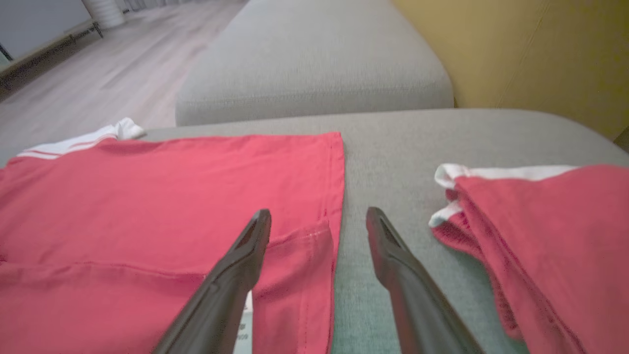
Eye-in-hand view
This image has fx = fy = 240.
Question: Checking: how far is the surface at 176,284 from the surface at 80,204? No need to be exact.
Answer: 156 millimetres

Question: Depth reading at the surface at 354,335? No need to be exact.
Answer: 137 millimetres

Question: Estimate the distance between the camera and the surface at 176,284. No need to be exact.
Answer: 155 millimetres

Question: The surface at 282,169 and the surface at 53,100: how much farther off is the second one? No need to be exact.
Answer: 1112 millimetres

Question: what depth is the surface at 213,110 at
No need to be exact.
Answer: 447 millimetres

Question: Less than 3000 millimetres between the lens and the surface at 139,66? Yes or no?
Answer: yes

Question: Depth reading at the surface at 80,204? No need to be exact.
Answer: 221 millimetres

